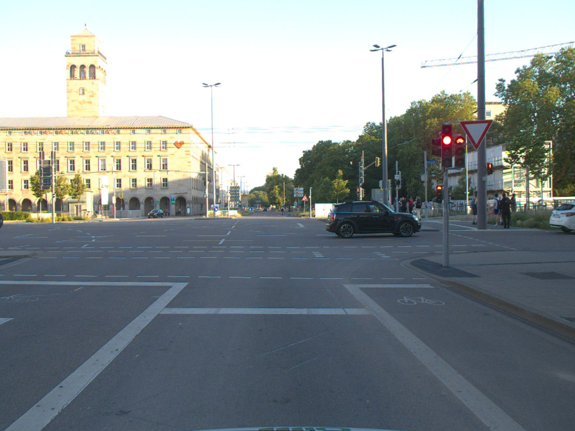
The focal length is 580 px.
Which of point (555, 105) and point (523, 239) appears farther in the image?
point (555, 105)

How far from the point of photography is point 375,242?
23303 mm

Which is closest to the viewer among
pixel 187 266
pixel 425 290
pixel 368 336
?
pixel 368 336

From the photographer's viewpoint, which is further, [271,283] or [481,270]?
[481,270]

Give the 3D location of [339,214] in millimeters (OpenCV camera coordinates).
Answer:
(2305, -16, 26044)

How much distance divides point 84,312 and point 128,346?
2.24 meters

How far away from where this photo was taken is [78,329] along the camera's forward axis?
7342mm

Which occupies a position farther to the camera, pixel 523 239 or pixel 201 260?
pixel 523 239

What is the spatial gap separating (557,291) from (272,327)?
5.84 m

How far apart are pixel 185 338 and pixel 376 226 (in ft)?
64.9

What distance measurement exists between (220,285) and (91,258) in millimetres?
7065

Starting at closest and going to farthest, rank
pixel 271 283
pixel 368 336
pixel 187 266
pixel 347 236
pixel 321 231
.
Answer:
1. pixel 368 336
2. pixel 271 283
3. pixel 187 266
4. pixel 347 236
5. pixel 321 231

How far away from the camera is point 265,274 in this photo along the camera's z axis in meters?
13.8

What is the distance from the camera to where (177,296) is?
33.7ft

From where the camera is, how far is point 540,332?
24.7 feet

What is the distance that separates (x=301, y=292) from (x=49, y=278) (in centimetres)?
579

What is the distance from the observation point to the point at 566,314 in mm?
8200

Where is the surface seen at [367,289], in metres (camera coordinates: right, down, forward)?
(1.55, 1.38, 11.31)

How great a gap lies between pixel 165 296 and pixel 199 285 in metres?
1.46

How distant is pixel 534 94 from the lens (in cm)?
8036

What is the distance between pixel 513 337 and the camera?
718 centimetres

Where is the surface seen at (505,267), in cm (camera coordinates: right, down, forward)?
(552, 125, 1486)

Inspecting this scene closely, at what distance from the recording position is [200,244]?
23.1 m
